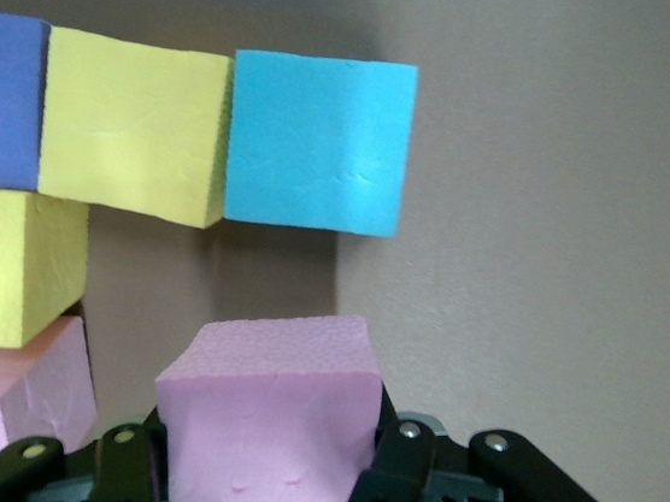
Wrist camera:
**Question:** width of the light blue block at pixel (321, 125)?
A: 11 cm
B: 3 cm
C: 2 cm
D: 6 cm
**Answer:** D

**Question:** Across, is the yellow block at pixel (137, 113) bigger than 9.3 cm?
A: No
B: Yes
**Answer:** A

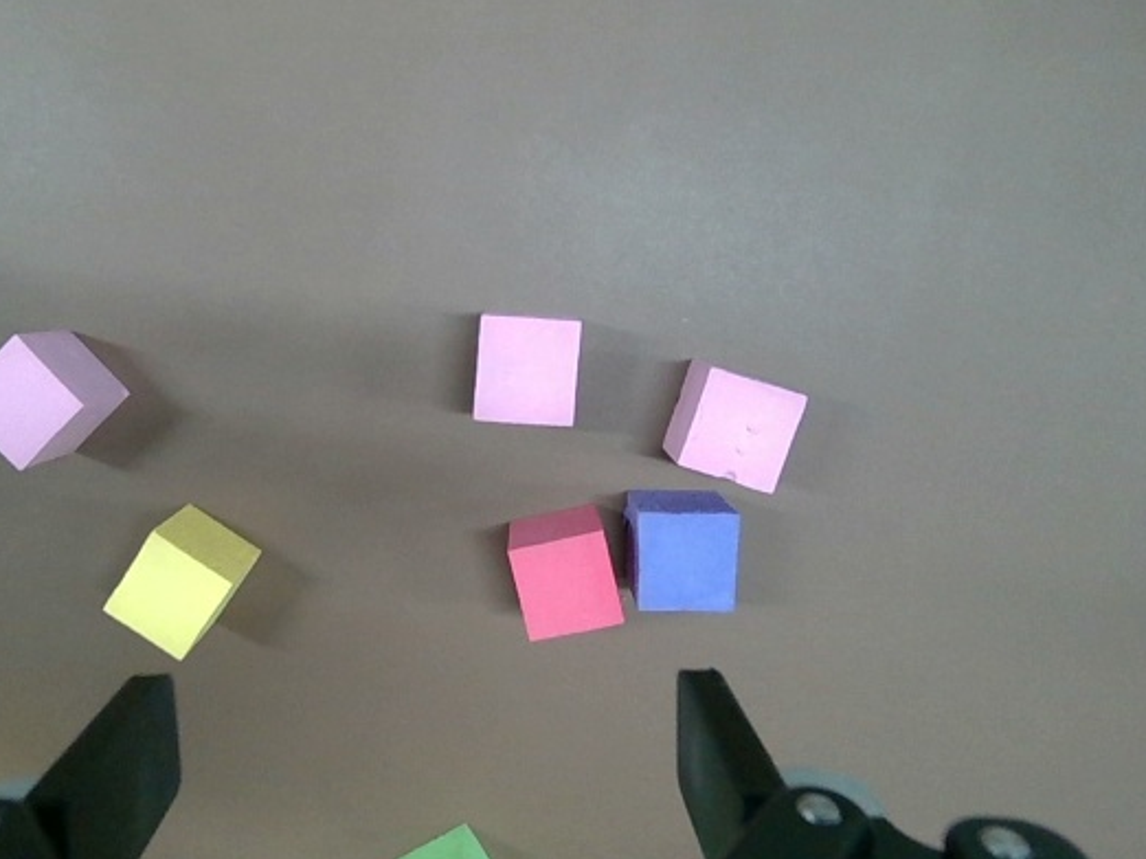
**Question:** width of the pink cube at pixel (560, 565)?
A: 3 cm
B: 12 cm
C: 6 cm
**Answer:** C

